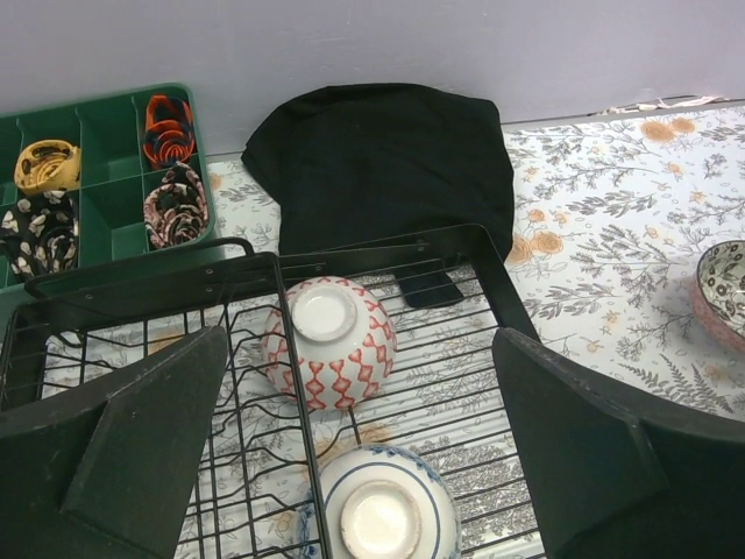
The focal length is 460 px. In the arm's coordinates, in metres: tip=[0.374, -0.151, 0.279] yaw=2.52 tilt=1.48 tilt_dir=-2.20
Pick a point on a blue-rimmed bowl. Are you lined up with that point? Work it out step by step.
Blue-rimmed bowl: pixel (378, 507)
Where the gripper would land, going straight down: (352, 470)
Gap right in the image ≈ 0.017 m
Gap up in the image ≈ -0.024 m
Image right, in the arm's axes = (cos(yaw), sin(yaw)) = (cos(2.52), sin(2.52)) = (-0.813, 0.582)
Image up, in the arm's axes = (-sin(yaw), cos(yaw)) = (-0.582, -0.813)
Move = gap right * image right + gap up * image up = 0.017 * (-0.813, 0.582) + (-0.024) * (-0.582, -0.813) = (0.000, 0.029) m
New position = tip + move = (0.374, -0.151) + (0.000, 0.029) = (0.374, -0.122) m
Distance to move = sqrt(0.000^2 + 0.029^2) = 0.029 m
Lined up (within 0.02 m)? 0.029 >= 0.02, so no
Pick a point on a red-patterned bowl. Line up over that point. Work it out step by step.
Red-patterned bowl: pixel (331, 344)
Where the gripper would land, going straight down: (352, 470)
Gap right in the image ≈ -0.017 m
Gap up in the image ≈ 0.087 m
Image right, in the arm's axes = (cos(yaw), sin(yaw)) = (cos(2.52), sin(2.52)) = (-0.813, 0.582)
Image up, in the arm's axes = (-sin(yaw), cos(yaw)) = (-0.582, -0.813)
Move = gap right * image right + gap up * image up = -0.017 * (-0.813, 0.582) + 0.087 * (-0.582, -0.813) = (-0.037, -0.081) m
New position = tip + move = (0.374, -0.151) + (-0.037, -0.081) = (0.337, -0.232) m
Distance to move = sqrt((-0.037)^2 + (-0.081)^2) = 0.089 m
Lined up before moving (within 0.02 m)? 0.089 >= 0.02, so no
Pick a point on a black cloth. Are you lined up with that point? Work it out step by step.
Black cloth: pixel (383, 151)
Where the gripper would land, going straight down: (352, 470)
Gap right in the image ≈ 0.028 m
Gap up in the image ≈ 0.333 m
Image right, in the arm's axes = (cos(yaw), sin(yaw)) = (cos(2.52), sin(2.52)) = (-0.813, 0.582)
Image up, in the arm's axes = (-sin(yaw), cos(yaw)) = (-0.582, -0.813)
Move = gap right * image right + gap up * image up = 0.028 * (-0.813, 0.582) + 0.333 * (-0.582, -0.813) = (-0.217, -0.254) m
New position = tip + move = (0.374, -0.151) + (-0.217, -0.254) = (0.157, -0.405) m
Distance to move = sqrt((-0.217)^2 + (-0.254)^2) = 0.334 m
Lined up (within 0.02 m)? 0.334 >= 0.02, so no
